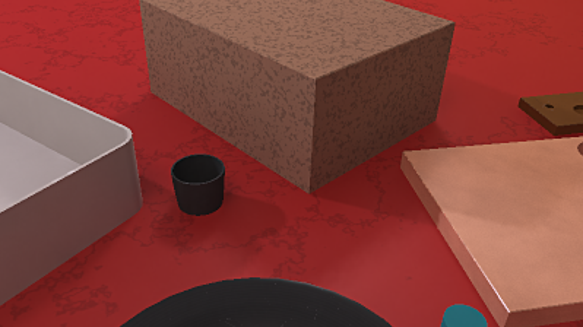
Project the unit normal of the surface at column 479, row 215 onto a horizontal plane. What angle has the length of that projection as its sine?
about 0 deg
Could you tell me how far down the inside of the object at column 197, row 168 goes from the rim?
about 2.4cm
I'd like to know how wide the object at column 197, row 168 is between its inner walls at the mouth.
about 3.1cm
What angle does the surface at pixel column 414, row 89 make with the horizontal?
about 90 deg
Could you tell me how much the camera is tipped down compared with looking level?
about 34 deg
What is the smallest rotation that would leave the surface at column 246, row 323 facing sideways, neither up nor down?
about 68 deg
